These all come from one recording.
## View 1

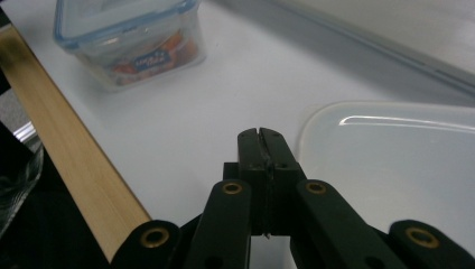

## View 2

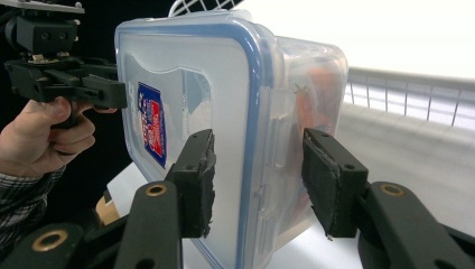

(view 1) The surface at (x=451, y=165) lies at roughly 171 millimeters from the camera.
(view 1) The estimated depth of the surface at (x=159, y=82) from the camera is 251 millimeters.
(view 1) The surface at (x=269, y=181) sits 79 millimeters from the camera.
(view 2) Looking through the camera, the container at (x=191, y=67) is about 132 millimeters away.
